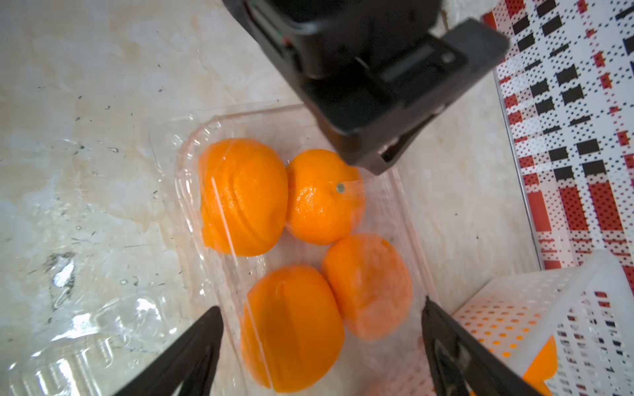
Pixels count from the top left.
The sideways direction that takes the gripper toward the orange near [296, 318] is left.
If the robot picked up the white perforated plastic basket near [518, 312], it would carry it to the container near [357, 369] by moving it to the left in the frame.
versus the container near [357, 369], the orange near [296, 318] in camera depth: closer
